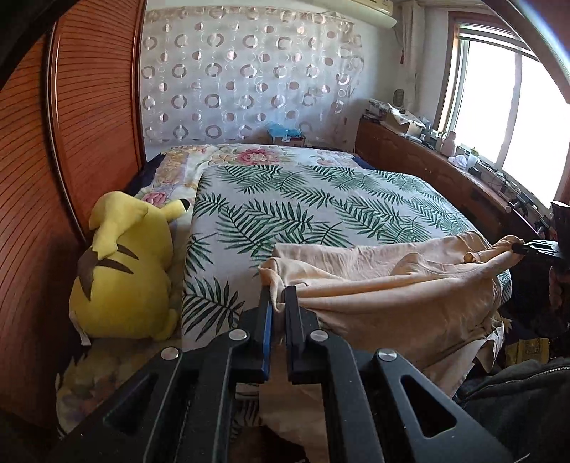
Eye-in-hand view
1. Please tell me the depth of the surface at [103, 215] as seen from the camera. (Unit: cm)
36.6 centimetres
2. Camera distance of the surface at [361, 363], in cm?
6.6 centimetres
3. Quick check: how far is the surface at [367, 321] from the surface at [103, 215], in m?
0.513 metres
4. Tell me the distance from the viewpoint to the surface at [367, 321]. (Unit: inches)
4.9 inches
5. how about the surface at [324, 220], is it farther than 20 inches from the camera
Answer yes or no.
No
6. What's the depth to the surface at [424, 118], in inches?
61.6 inches
